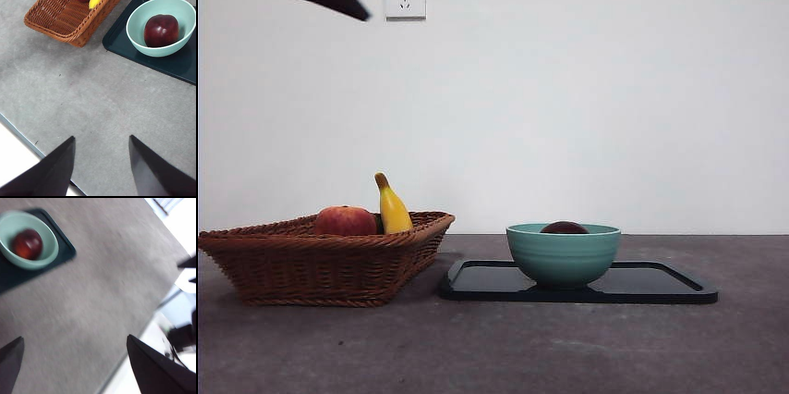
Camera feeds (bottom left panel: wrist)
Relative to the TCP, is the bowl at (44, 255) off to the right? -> No.
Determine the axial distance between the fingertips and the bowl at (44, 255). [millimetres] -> About 312 mm, forward only.
